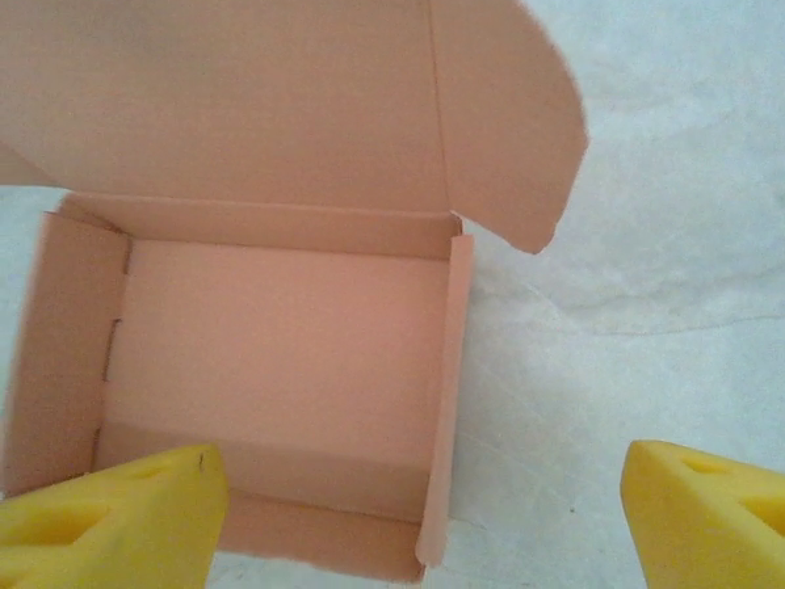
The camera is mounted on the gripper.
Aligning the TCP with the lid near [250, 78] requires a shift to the left.
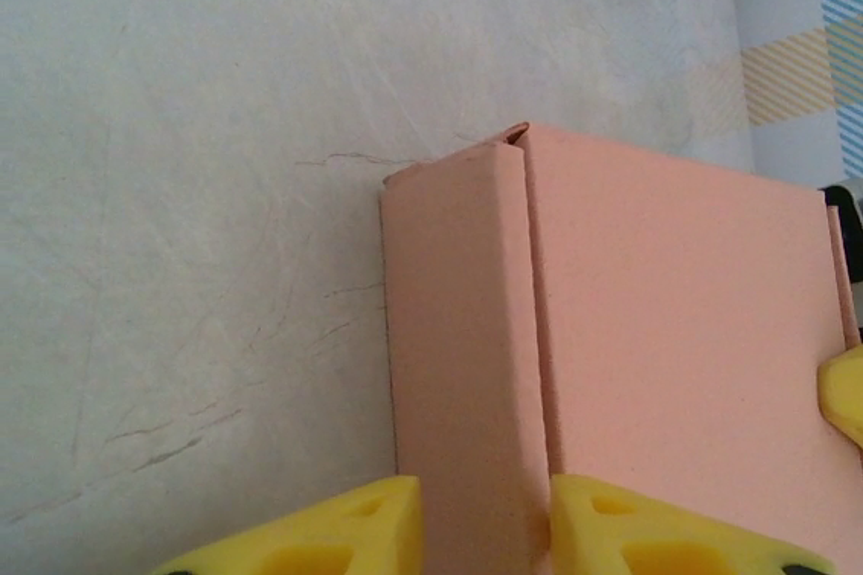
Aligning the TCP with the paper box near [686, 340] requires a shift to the right.
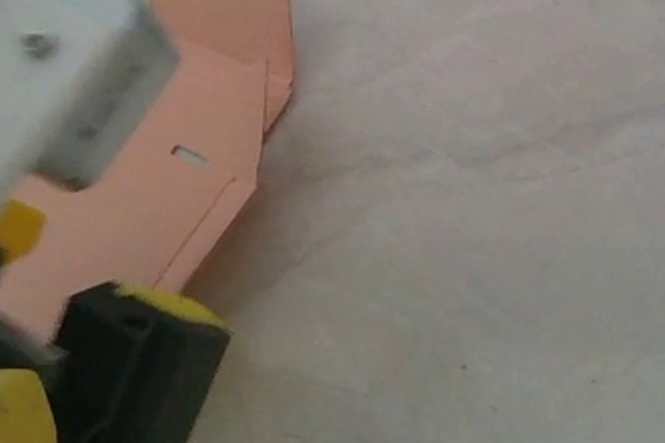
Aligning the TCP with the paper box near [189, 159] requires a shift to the left.
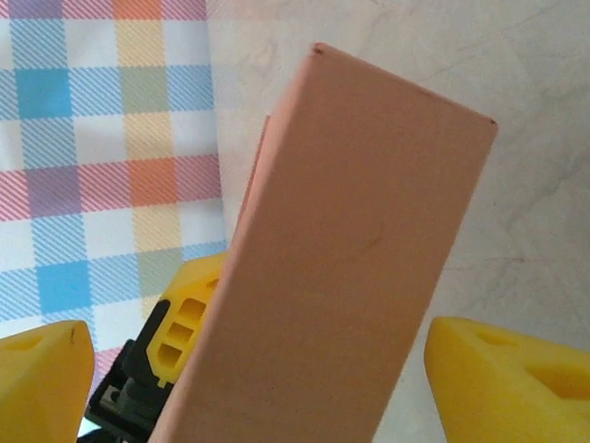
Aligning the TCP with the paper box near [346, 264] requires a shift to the right.
